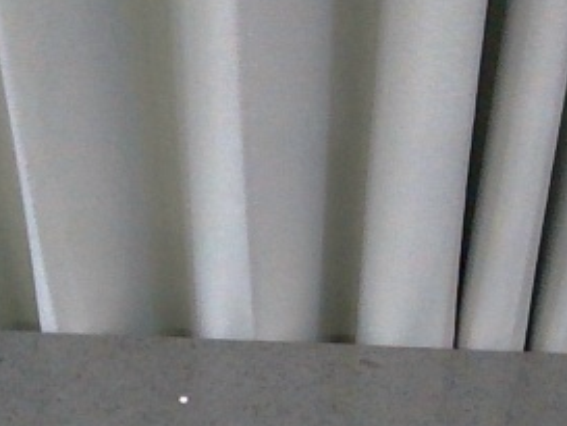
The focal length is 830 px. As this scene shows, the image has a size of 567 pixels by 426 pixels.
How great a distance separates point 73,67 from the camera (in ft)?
1.909

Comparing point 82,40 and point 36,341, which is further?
point 36,341

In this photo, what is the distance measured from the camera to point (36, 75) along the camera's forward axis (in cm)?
57.1

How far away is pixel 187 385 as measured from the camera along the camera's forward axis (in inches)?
23.58

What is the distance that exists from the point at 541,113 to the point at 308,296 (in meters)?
0.224

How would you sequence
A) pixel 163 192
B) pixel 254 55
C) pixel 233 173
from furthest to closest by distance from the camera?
pixel 163 192
pixel 233 173
pixel 254 55

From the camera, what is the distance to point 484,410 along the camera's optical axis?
22.61 inches

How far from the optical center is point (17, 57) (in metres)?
0.561

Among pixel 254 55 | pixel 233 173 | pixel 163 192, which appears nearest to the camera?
pixel 254 55

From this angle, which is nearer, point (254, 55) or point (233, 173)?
point (254, 55)

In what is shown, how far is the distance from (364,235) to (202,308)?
0.144 meters

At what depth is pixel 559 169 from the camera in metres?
0.598

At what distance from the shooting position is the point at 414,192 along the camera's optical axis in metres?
0.595

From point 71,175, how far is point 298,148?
6.37 inches

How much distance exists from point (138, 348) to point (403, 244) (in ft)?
0.725

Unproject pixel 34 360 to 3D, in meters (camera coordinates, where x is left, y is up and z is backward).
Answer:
(0.187, -0.111, -0.626)

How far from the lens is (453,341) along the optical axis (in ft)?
2.180

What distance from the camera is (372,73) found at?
0.598 m

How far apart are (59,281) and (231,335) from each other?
137 mm

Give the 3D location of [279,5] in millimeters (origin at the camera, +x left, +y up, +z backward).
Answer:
(1, 129, -549)

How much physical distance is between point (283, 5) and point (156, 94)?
122 mm

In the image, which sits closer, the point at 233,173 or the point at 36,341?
the point at 233,173

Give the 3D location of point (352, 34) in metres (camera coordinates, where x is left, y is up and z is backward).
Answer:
(-0.047, 0.119, -0.583)
